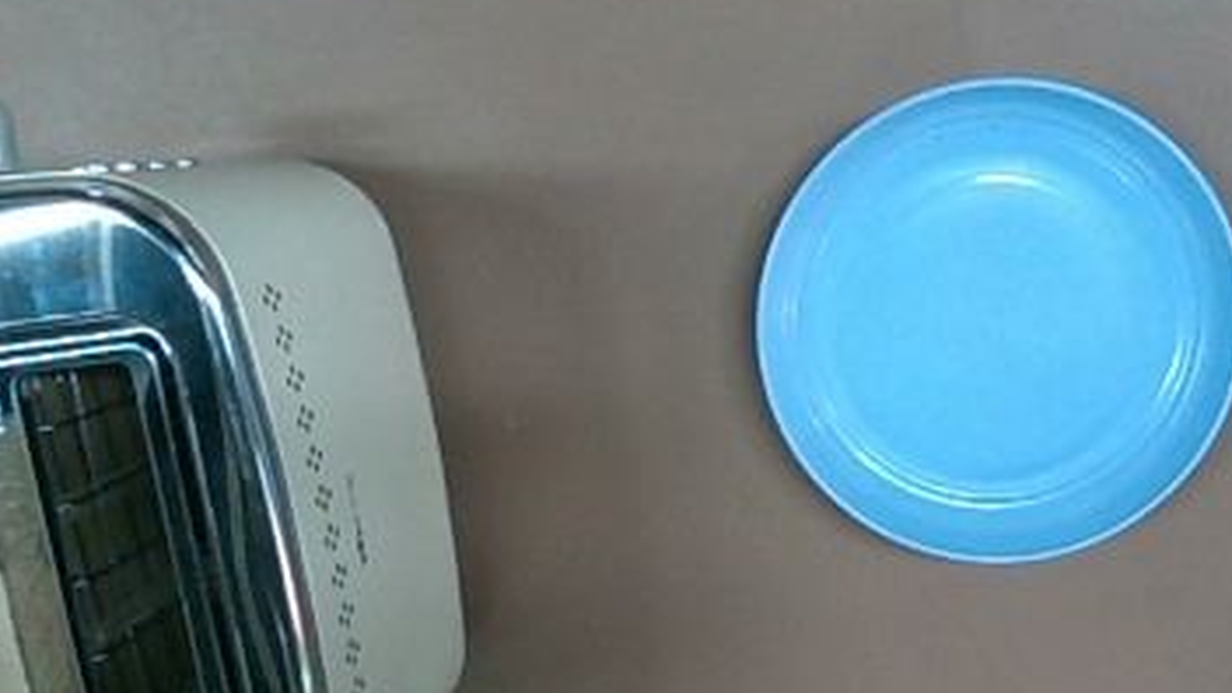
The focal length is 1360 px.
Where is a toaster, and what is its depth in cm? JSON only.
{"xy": [99, 554], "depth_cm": 43.5}
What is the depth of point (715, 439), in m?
0.583
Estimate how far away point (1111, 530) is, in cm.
56.7
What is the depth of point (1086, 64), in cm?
55.7
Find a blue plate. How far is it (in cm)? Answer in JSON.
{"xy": [1002, 316], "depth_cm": 56.6}
